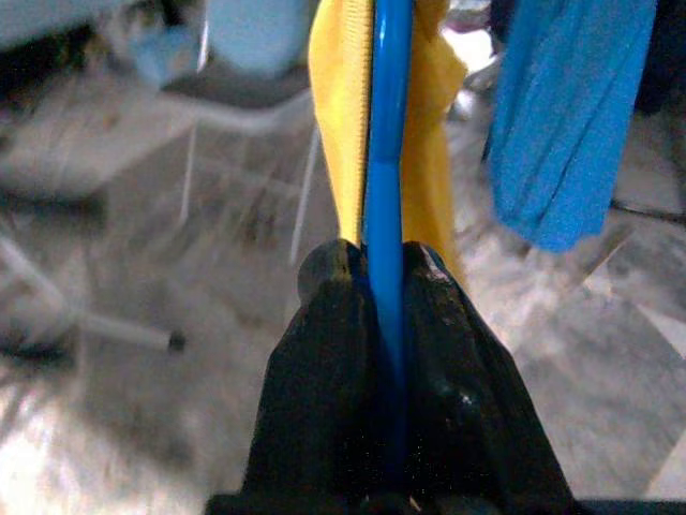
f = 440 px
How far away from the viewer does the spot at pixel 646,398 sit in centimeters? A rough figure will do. 85cm.
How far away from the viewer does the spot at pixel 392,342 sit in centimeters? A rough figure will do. 7cm.
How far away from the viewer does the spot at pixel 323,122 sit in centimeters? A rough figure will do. 12cm.
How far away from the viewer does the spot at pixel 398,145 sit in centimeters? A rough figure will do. 8cm.
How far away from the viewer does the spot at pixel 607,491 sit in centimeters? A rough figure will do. 74cm.
